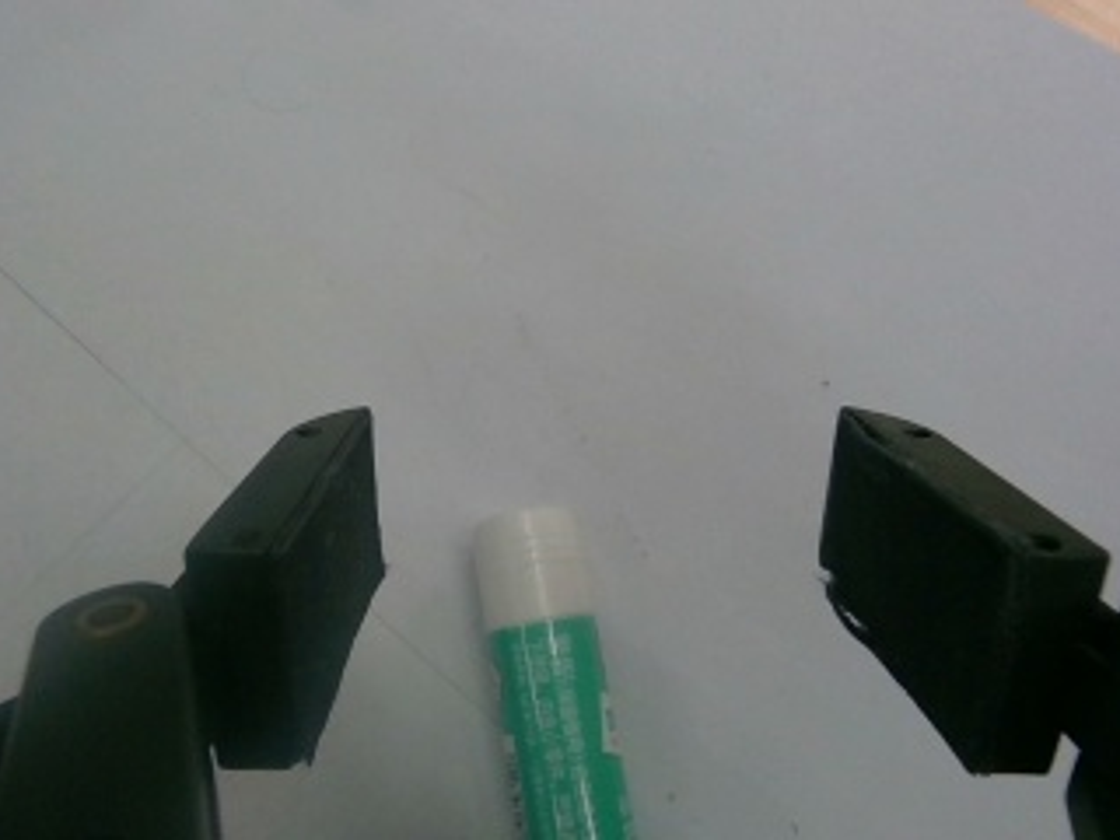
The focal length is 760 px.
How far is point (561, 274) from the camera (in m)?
0.230
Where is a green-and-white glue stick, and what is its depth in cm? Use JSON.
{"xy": [547, 698], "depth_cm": 16.5}
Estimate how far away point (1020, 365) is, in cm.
22.6
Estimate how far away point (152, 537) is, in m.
0.199
